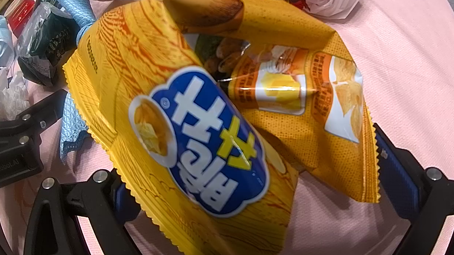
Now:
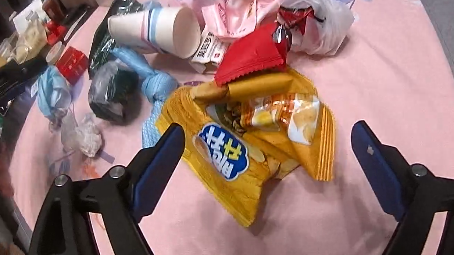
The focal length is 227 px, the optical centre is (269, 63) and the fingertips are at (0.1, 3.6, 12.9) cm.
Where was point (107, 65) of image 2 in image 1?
[40, 7]
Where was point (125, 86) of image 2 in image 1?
[55, 37]
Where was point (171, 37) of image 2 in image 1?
out of view
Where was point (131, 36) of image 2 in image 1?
out of view
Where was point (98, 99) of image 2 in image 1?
[22, 52]
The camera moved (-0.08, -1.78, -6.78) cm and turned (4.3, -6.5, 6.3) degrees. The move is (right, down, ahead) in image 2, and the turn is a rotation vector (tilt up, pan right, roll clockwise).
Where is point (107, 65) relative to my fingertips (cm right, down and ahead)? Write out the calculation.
Same point in image 1: (40, 7)
Lens distortion: too large to triangulate
Estimated depth ≈ 20.0 cm
Right of the camera ≈ -17.6 cm
Down from the camera ≈ 0.2 cm
From the fingertips = (right, down, depth) - fingertips = (-17.6, 0.2, 20.0) - (0.1, 3.6, 12.9) = (-17.7, -3.4, 7.1) cm
Between the fingers? no
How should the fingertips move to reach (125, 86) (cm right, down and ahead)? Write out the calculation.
Same point in image 1: (55, 37)
Lens distortion: too large to triangulate
Estimated depth ≈ 20.1 cm
Right of the camera ≈ -15.1 cm
Down from the camera ≈ 2.4 cm
From the fingertips = (right, down, depth) - fingertips = (-15.1, 2.4, 20.1) - (0.1, 3.6, 12.9) = (-15.2, -1.2, 7.2) cm
Between the fingers? no
